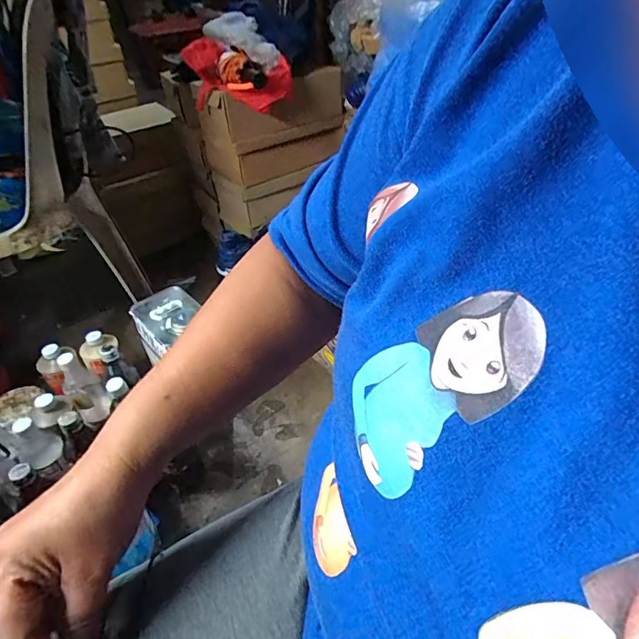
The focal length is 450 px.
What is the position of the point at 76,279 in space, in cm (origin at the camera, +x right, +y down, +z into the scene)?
(-65.3, -10.9, 122.0)

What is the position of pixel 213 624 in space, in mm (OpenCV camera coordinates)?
(-67, 192, 285)

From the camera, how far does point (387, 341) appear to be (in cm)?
18.4

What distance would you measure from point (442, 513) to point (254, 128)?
969 millimetres

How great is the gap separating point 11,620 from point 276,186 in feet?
3.252

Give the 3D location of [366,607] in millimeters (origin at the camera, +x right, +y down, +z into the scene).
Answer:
(19, 118, 187)

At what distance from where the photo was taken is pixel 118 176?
121.2cm

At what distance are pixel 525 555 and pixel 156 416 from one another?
0.746ft

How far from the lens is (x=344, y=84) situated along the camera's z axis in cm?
110.4

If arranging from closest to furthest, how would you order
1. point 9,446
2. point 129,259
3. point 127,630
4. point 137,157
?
point 127,630 < point 9,446 < point 129,259 < point 137,157

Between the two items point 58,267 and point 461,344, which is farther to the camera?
point 58,267

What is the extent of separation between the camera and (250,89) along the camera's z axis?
3.033ft

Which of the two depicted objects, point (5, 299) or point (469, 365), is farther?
point (5, 299)

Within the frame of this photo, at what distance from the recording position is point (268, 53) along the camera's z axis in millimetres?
969

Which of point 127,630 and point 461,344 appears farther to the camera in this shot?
point 127,630

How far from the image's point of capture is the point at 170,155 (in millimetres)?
1255

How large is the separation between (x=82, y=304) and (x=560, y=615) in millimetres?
1306

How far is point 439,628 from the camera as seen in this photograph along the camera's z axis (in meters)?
0.147

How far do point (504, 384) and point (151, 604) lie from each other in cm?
27.6

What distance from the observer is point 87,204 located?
0.923m

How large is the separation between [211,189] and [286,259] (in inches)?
35.73

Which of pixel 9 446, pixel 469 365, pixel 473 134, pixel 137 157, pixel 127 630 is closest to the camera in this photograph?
pixel 469 365

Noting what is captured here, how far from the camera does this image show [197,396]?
30.0 centimetres
